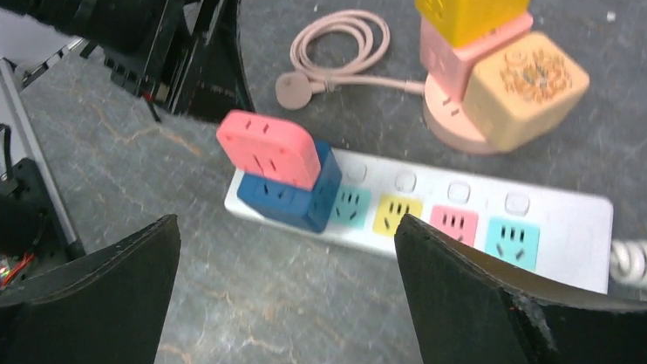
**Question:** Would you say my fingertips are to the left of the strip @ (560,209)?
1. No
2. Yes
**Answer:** 2.

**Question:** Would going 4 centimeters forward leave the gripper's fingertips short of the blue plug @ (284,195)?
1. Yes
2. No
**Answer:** 1.

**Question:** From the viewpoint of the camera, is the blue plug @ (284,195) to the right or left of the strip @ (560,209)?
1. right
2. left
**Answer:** 2.

